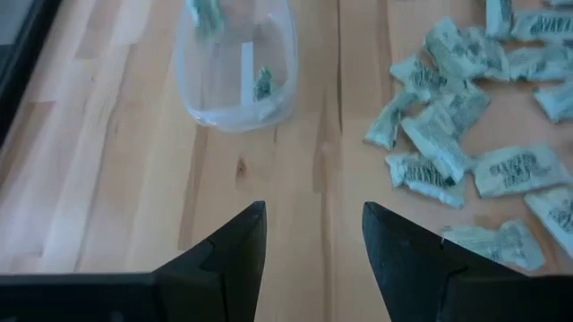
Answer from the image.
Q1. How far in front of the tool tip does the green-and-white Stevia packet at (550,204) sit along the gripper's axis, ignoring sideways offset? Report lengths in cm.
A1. Roughly 6.4 cm ahead of the tips.

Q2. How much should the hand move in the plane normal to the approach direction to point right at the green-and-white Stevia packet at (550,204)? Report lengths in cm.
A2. It's 15.2 cm to the right and 2.9 cm down.

